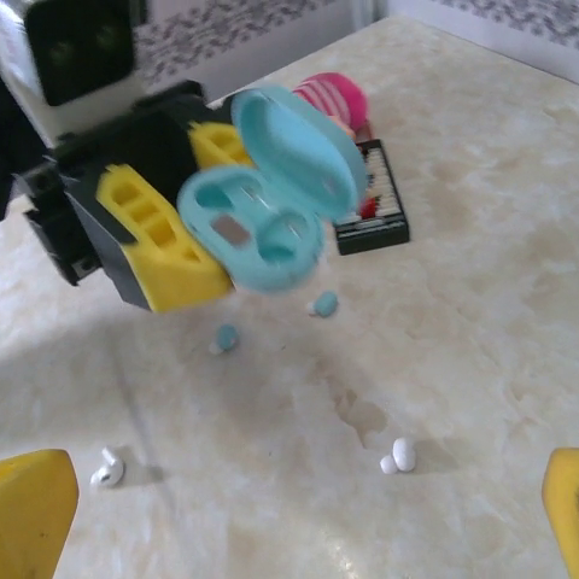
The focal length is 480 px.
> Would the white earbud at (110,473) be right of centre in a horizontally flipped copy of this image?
Yes
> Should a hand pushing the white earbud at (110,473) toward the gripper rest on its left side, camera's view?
Yes
